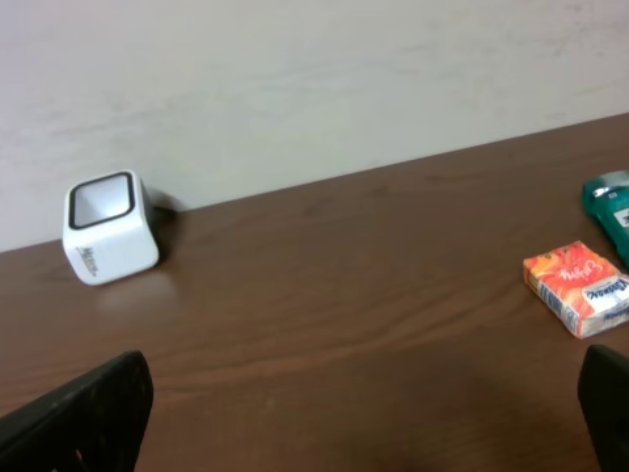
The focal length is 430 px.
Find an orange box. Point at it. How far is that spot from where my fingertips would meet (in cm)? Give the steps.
Where the fingertips would meet: at (356, 390), depth ≈ 9.5 cm
Orange box: at (592, 295), depth ≈ 29.7 cm
Forward = object depth - fingertip depth = 29.7 - 9.5 = 20.2 cm
Right of the fingertips ≈ 16.5 cm
Down from the fingertips ≈ 0.8 cm
Total distance = √(forward² + right² + down²) = √(20.2² + 16.5² + 0.8²) = 26.1 cm
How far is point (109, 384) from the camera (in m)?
0.081
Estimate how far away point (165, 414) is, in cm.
30.4
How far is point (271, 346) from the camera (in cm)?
34.4
